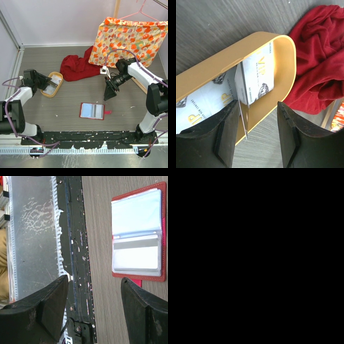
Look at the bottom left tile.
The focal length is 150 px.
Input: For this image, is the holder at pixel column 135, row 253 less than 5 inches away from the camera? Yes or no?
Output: No.
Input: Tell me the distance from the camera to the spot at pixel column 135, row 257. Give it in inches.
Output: Around 10.0 inches.
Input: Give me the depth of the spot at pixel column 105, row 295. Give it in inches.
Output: Around 12.6 inches.
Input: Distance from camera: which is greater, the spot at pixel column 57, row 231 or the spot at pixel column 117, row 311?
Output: The spot at pixel column 57, row 231.
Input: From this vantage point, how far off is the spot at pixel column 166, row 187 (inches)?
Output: Around 8.9 inches.
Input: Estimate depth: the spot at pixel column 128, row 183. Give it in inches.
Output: Around 10.9 inches.
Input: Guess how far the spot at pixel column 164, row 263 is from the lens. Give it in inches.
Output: Around 8.9 inches.
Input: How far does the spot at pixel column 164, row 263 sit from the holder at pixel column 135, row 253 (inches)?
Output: Around 1.9 inches.
